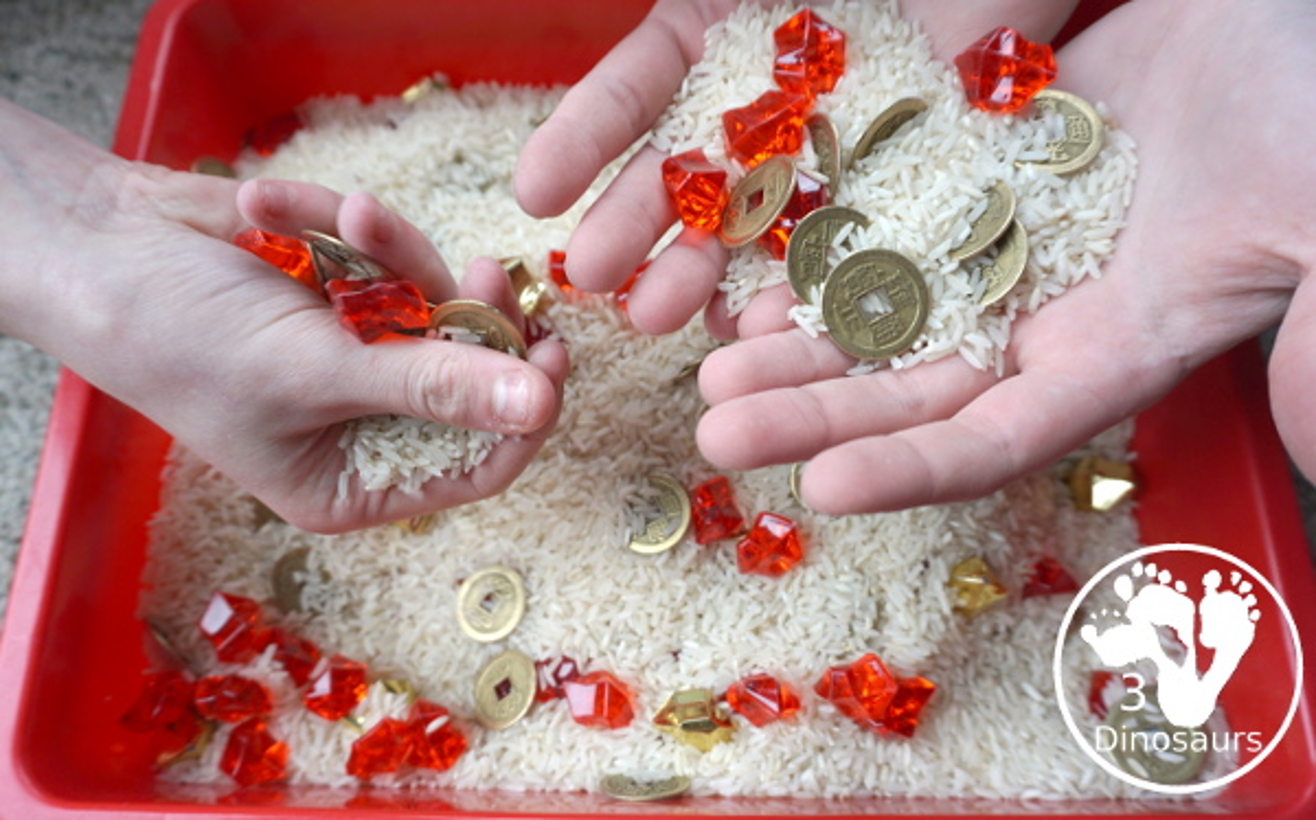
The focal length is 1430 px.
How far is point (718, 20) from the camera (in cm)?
37.6
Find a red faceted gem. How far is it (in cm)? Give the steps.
Location: (378, 305)
Opposite edges: (330, 299), (428, 314)
Apparent span = √((428 − 330)² + (314 − 299)²) = 99 px
Physical span ≈ 2.2 cm
Depth = focal length × physical span ÷ apparent span = 1430 × 2.2 ÷ 99 = 31.8 cm
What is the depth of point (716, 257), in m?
0.35
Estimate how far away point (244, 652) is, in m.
0.38
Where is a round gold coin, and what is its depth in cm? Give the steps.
Location: (874, 303)
Opposite edges: (856, 356), (891, 251)
Apparent span = √((891 − 856)² + (356 − 251)²) = 111 px
Physical span ≈ 2.6 cm
Depth = focal length × physical span ÷ apparent span = 1430 × 2.6 ÷ 111 = 33.5 cm
